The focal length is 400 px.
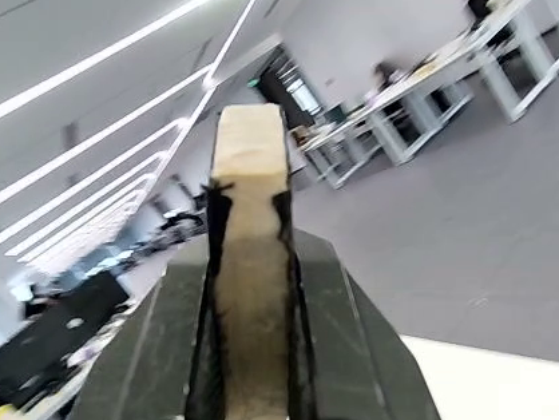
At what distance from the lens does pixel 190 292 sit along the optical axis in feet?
0.23

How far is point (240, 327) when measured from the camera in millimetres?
74

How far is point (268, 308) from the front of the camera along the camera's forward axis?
0.240 ft

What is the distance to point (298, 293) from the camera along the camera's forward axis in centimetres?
7.2

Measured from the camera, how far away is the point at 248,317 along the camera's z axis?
0.07 m

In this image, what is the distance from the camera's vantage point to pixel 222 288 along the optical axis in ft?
0.23

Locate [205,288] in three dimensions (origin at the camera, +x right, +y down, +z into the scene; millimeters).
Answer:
(-14, 14, 73)

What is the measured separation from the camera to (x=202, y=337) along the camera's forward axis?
64 mm

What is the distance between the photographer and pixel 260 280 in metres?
0.07

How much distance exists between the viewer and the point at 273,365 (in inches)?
3.07

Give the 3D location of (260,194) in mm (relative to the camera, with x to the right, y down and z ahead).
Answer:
(-3, -2, 66)
